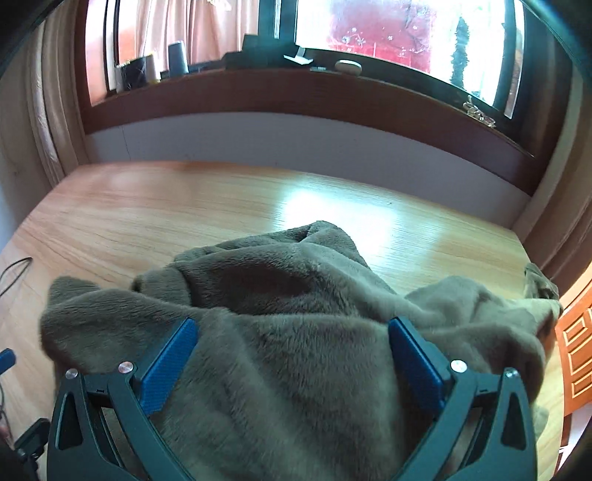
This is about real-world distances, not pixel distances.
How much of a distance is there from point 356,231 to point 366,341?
0.653 ft

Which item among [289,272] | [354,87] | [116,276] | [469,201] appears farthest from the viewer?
[469,201]

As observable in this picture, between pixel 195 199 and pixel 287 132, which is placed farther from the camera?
pixel 287 132

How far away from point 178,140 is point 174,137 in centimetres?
1.7

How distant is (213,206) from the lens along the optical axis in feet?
1.00

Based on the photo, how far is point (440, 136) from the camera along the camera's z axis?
1.297 feet

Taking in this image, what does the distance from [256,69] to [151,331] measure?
1.703ft

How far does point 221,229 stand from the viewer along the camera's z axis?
0.28m

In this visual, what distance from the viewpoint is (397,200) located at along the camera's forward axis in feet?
1.14

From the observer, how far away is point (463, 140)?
379 mm

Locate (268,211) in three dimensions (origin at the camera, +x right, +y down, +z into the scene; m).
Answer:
(-0.033, -0.053, 0.303)

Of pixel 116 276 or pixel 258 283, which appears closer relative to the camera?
pixel 258 283

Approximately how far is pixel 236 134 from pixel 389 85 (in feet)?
1.24

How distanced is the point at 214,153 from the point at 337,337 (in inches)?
22.83

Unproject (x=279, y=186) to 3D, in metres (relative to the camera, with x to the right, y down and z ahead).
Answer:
(-0.021, -0.102, 0.346)

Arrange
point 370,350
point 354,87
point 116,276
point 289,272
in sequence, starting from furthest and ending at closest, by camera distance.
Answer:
point 354,87
point 116,276
point 289,272
point 370,350

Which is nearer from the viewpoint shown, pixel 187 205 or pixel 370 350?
pixel 370 350

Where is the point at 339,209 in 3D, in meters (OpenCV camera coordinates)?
(0.067, -0.059, 0.315)

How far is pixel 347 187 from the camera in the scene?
0.36 m

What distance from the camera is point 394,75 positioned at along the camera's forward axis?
1.232 ft

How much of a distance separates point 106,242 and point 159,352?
0.887 ft

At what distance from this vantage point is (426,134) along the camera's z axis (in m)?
0.40

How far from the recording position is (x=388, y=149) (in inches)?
17.86
